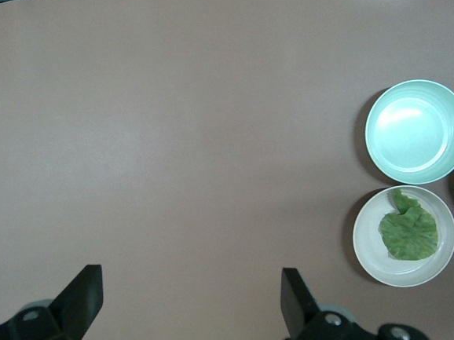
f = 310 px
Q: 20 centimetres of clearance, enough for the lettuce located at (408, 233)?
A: Yes.
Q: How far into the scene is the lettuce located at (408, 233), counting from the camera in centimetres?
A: About 58.9 centimetres.
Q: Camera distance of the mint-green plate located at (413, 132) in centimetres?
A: About 59.0 centimetres.
